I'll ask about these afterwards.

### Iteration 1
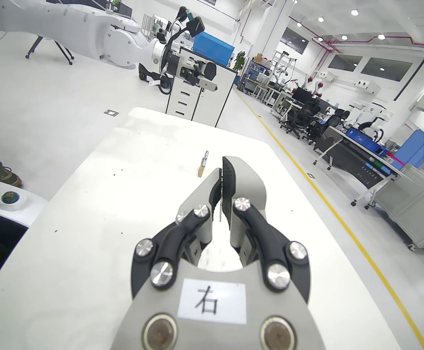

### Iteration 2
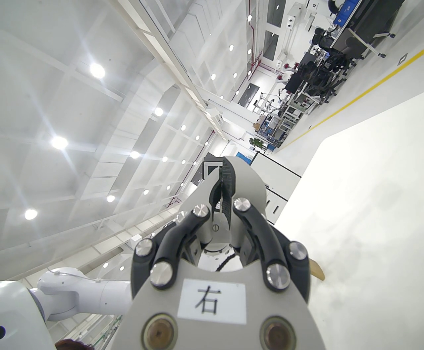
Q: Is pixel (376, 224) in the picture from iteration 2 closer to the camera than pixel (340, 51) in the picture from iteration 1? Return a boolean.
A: true
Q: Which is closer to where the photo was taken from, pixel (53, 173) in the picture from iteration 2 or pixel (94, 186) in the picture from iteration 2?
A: pixel (53, 173) in the picture from iteration 2

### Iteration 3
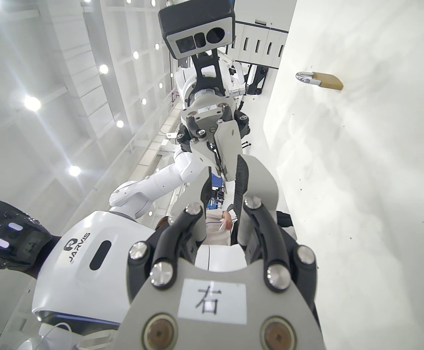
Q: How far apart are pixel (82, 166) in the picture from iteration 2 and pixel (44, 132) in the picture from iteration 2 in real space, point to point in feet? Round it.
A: 3 ft
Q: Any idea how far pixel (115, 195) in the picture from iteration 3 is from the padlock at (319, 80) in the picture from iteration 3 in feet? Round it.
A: 2 ft
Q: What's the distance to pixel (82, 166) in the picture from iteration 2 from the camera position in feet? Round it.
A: 10 ft
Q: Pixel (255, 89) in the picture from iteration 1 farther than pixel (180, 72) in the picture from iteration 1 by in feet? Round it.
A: 17 ft
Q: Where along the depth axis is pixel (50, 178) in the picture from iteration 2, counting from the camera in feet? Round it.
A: 8 ft
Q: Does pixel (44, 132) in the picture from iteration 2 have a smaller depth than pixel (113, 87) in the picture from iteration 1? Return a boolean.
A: true
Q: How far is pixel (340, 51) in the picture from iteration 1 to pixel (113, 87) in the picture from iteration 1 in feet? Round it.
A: 24 ft
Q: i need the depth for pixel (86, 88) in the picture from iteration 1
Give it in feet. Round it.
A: 7 ft
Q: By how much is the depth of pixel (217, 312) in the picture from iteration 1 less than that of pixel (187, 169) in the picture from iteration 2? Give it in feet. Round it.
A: 21 ft
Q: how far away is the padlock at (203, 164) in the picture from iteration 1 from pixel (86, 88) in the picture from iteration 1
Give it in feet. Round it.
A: 10 ft
